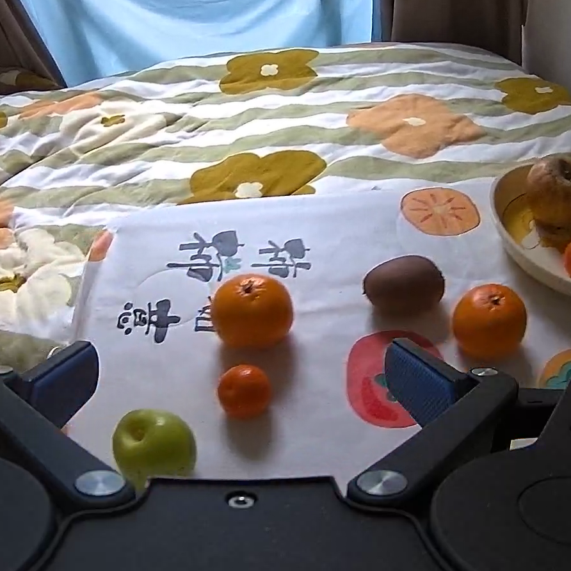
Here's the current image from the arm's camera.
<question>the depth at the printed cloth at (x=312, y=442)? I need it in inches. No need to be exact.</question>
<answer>12 in</answer>
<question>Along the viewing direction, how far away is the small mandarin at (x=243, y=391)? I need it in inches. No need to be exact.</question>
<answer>12 in</answer>
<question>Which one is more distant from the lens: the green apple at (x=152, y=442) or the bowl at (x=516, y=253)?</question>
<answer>the bowl</answer>
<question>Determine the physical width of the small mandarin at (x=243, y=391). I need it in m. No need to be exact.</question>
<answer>0.04 m</answer>
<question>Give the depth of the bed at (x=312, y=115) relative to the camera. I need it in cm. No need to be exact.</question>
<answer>104 cm</answer>
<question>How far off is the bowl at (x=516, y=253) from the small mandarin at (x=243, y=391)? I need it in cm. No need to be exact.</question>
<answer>26 cm</answer>
